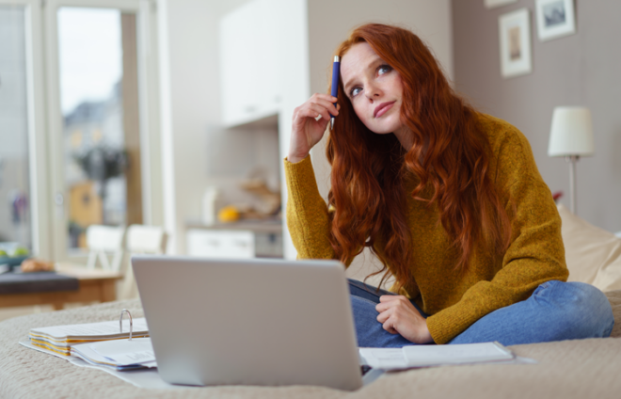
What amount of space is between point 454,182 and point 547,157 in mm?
2070

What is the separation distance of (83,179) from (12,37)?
1108 millimetres

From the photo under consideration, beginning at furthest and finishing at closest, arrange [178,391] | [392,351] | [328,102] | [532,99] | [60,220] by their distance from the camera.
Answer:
[60,220] → [532,99] → [328,102] → [392,351] → [178,391]

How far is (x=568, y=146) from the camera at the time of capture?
2.63m

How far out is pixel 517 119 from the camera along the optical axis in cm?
325

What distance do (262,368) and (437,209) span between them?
700mm

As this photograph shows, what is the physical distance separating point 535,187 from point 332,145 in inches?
20.0

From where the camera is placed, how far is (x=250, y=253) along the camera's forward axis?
3621 mm

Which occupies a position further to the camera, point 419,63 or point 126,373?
point 419,63

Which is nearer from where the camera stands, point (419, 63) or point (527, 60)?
point (419, 63)

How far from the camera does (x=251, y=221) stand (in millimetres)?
3938

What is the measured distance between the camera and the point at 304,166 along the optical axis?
1.42 metres

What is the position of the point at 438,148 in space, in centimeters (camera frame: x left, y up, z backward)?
(-27, 11, -127)

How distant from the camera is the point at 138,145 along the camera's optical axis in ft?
15.2

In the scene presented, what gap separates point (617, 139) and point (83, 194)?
3.53 metres

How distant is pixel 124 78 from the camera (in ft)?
15.0

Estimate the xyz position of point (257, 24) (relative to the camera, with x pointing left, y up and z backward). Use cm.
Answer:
(33, 109, -377)

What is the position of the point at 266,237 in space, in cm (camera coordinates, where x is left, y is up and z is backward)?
(26, -22, -351)

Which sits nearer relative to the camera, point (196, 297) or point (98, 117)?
point (196, 297)

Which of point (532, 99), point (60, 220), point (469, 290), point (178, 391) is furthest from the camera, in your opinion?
point (60, 220)

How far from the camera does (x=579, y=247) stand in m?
1.93

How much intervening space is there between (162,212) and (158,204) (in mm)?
66

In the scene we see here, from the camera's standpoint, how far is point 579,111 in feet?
8.60
